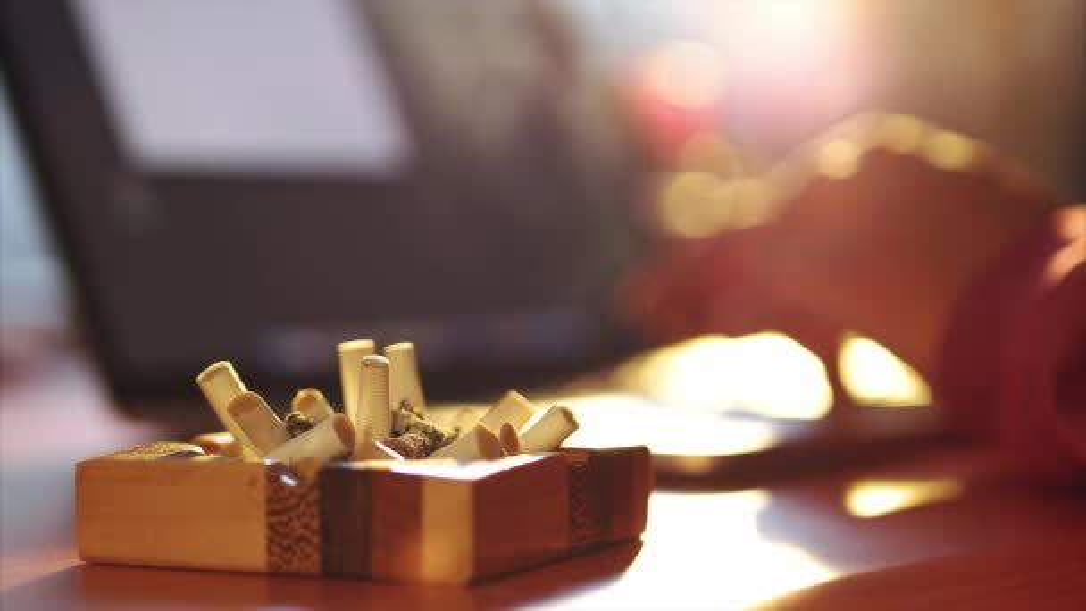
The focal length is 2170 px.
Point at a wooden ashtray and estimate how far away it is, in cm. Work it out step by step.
Location: (359, 513)
Edges: (81, 513), (643, 508)
Apparent span = √((643 − 81)² + (513 − 508)²) = 562 px
Actual span ≈ 12.1 cm
Distance from the camera = focal length × actual span / apparent span = 2170 × 12.1 / 562 = 46.7 cm
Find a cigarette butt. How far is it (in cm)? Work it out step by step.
Location: (222, 397)
Edges: (211, 363), (243, 452)
Apparent span = √((243 − 211)² + (452 − 363)²) = 95 px
Actual span ≈ 2.2 cm
Distance from the camera = focal length × actual span / apparent span = 2170 × 2.2 / 95 = 50.3 cm
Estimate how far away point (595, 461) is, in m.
0.495
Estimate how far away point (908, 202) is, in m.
0.742
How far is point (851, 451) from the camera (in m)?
0.671
